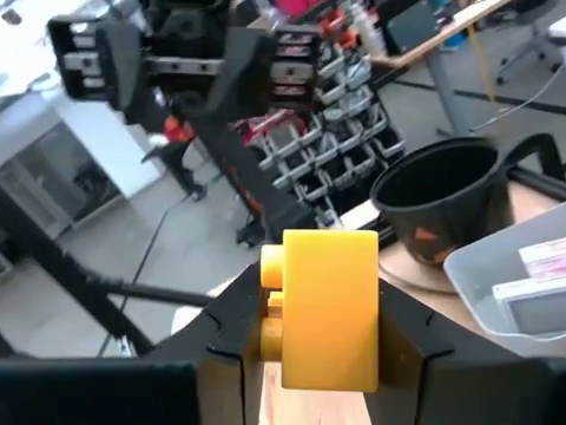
What's the distance from my viewpoint to the yellow block near (327, 294) in metres? Digits only.
=> 0.074
The point at (452, 197) and the yellow block near (327, 294): distance in metres? Digits only.
=> 0.432
Out of the point at (295, 374) and the point at (405, 270), which is closer in?
=> point at (295, 374)
